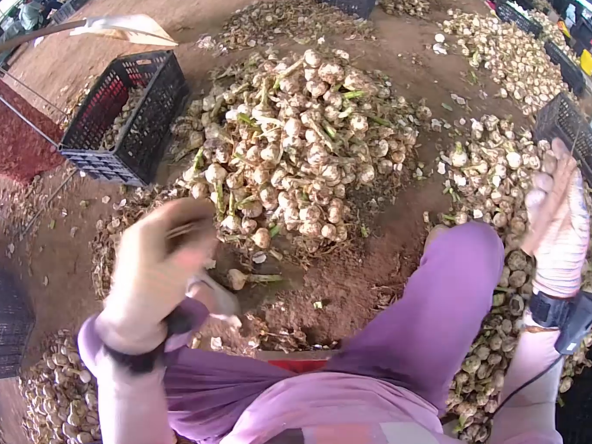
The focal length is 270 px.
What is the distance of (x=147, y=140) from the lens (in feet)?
2.35

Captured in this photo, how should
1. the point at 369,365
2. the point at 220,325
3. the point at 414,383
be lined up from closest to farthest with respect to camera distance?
the point at 414,383, the point at 369,365, the point at 220,325

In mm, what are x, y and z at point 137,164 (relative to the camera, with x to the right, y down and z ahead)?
(-469, -173, 680)

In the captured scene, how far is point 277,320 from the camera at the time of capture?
664mm

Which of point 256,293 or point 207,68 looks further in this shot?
point 207,68

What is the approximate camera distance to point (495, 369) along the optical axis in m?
0.51

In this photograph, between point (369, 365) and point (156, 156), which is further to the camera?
point (156, 156)

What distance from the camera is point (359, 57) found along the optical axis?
936 millimetres

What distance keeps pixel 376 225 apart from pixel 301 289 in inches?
10.93

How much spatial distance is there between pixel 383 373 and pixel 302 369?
167 mm

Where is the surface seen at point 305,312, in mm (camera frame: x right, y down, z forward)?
(26, 235, 668)

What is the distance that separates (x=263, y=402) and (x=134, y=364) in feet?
0.65

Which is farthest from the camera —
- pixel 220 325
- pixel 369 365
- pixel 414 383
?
pixel 220 325

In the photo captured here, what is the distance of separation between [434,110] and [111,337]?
1135mm

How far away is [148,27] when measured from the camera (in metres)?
0.80

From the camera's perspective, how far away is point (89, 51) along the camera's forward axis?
1053mm

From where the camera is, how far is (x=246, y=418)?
0.928 ft

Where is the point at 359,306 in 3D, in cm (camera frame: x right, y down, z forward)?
(17.1, 22.4, 67.2)

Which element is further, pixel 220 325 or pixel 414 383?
pixel 220 325

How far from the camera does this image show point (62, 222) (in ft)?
2.30

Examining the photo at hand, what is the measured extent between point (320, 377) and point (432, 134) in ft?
2.90

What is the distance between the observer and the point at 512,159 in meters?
0.69

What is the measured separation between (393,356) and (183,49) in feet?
4.47
